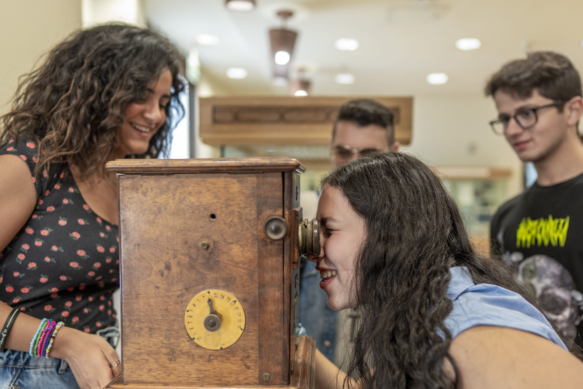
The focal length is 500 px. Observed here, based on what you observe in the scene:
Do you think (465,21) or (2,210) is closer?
(2,210)

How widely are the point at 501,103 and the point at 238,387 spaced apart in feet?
4.61

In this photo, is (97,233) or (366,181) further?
(97,233)

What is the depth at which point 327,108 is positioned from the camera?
7.72 ft

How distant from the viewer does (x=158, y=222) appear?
85 centimetres

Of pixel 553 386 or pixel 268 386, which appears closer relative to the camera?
pixel 553 386

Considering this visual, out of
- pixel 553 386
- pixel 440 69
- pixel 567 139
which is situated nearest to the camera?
pixel 553 386

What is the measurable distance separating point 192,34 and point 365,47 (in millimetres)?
1581

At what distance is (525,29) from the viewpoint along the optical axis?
4.12 m

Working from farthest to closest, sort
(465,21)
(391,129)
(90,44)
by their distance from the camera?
(465,21) → (391,129) → (90,44)

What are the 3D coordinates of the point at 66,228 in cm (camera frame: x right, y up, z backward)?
(-48, -7, -108)

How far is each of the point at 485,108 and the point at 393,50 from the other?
3.02 meters

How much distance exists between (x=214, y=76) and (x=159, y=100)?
486 cm

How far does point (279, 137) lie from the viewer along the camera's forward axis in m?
2.35

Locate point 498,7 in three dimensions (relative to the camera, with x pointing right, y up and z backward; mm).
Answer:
(1516, 1363, -3662)

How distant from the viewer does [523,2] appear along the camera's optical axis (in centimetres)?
355

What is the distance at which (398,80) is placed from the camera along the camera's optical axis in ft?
20.1

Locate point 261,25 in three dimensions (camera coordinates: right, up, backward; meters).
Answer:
(-0.24, 1.38, -4.15)

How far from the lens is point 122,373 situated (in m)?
0.86

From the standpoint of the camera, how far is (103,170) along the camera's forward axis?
3.93 feet

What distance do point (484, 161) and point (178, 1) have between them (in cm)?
512

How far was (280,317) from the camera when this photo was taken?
0.84 metres

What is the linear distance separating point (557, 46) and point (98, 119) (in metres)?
4.61
